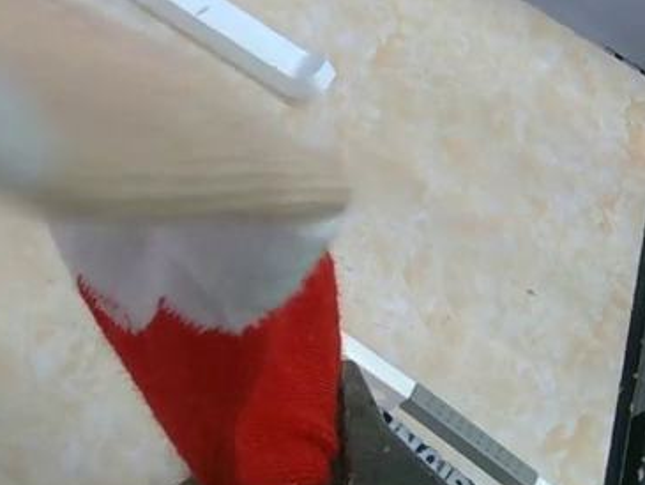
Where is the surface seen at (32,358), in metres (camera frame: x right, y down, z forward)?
(-0.155, 0.062, 0.405)

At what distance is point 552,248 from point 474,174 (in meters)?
0.081

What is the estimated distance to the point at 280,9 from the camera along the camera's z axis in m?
0.583

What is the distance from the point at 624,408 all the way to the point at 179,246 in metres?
0.524

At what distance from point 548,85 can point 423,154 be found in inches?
6.36

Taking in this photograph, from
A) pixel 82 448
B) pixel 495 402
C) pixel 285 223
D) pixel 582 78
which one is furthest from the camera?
pixel 582 78

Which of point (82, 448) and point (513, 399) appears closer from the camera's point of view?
point (82, 448)

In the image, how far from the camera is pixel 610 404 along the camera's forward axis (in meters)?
0.530

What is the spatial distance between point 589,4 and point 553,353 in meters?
0.392

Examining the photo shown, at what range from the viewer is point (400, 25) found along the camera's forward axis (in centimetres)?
62.2

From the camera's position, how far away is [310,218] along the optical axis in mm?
85

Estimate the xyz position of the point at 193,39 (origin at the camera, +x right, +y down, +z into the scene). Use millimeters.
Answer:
(-90, -140, 536)

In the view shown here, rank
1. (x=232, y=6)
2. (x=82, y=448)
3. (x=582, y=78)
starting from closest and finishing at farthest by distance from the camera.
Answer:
(x=82, y=448) < (x=232, y=6) < (x=582, y=78)

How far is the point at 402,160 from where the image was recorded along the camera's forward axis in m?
0.561

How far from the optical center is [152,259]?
91 millimetres

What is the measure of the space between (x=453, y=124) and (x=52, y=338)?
340 millimetres

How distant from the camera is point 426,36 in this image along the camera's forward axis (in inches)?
24.74

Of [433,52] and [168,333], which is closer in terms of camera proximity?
[168,333]

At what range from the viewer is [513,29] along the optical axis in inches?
26.52

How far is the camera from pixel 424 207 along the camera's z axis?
21.56 inches

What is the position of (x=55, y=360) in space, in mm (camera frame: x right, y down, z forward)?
(-144, 64, 409)

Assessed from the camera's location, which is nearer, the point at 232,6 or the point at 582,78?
the point at 232,6
